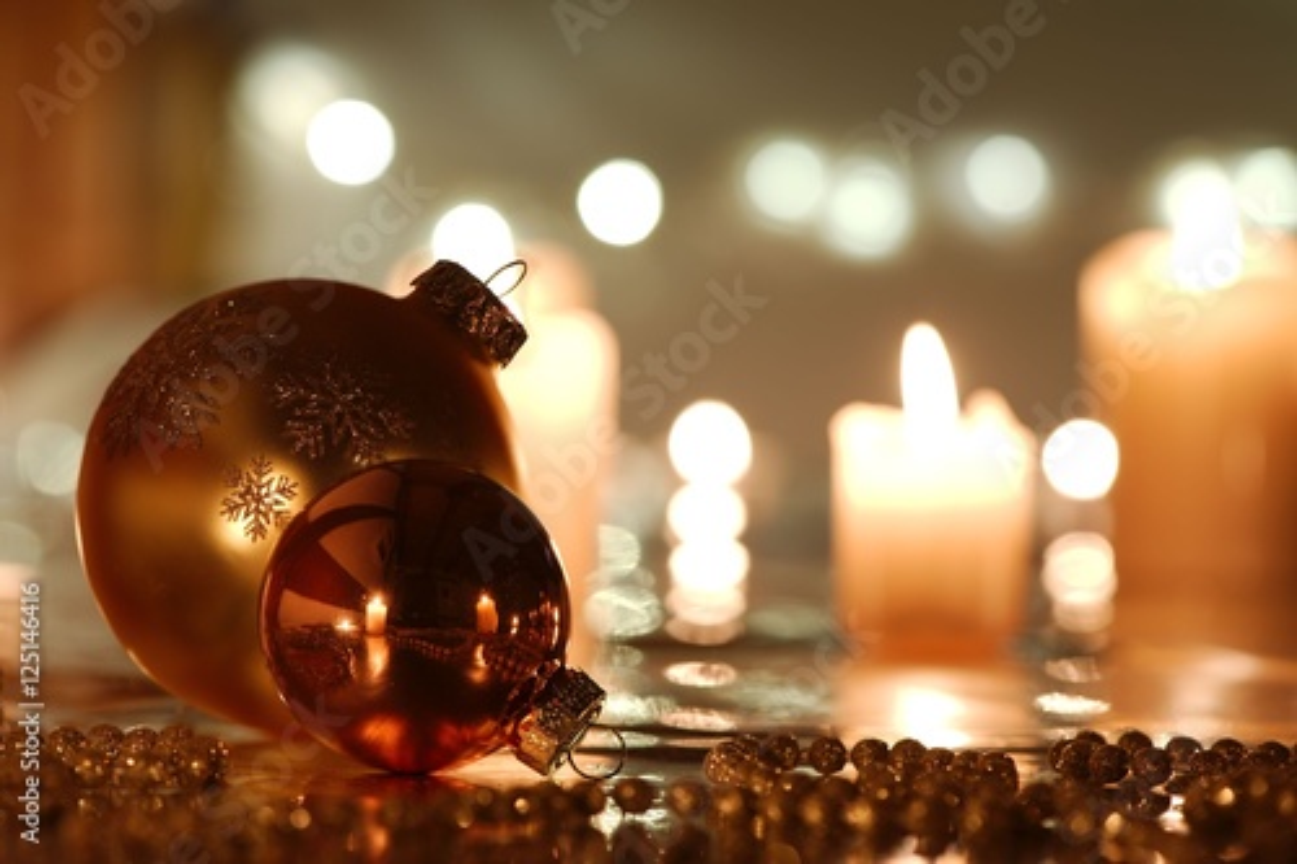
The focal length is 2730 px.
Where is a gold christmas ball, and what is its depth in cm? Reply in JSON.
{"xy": [271, 455], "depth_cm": 46.0}
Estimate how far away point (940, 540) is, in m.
0.64
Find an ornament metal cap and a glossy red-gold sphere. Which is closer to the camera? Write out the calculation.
Ornament metal cap: at (470, 310), depth ≈ 48.8 cm
Glossy red-gold sphere: at (413, 616), depth ≈ 42.4 cm
Compare the depths: 42.4 < 48.8
Closer to the camera: glossy red-gold sphere
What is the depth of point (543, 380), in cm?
67.5
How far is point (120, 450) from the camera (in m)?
0.47
